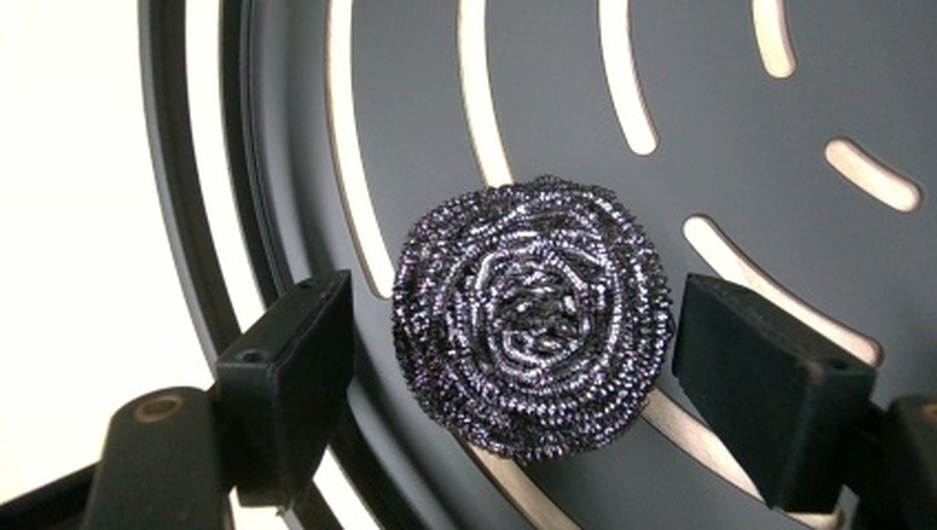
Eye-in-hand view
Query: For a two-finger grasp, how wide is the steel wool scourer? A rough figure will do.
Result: I'd put it at 5 cm.
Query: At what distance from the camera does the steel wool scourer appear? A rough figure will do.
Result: Maybe 9 cm.
